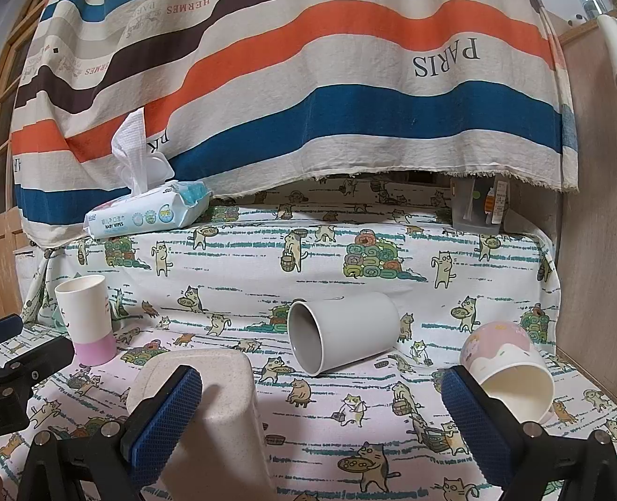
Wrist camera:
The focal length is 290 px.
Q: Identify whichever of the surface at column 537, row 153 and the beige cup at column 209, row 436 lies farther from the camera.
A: the surface at column 537, row 153
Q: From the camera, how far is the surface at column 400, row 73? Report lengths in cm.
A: approximately 32.3 cm
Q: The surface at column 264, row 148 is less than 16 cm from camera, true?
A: no
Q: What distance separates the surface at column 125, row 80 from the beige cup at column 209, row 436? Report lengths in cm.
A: approximately 54.7 cm
